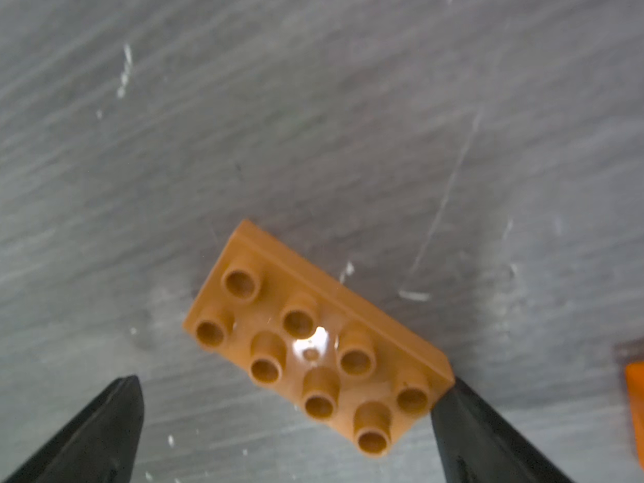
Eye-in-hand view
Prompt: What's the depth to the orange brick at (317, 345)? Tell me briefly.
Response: Somewhere near 8.5cm.

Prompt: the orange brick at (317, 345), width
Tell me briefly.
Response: Maybe 3.2cm.

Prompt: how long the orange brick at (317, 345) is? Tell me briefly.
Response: Approximately 6.1cm.

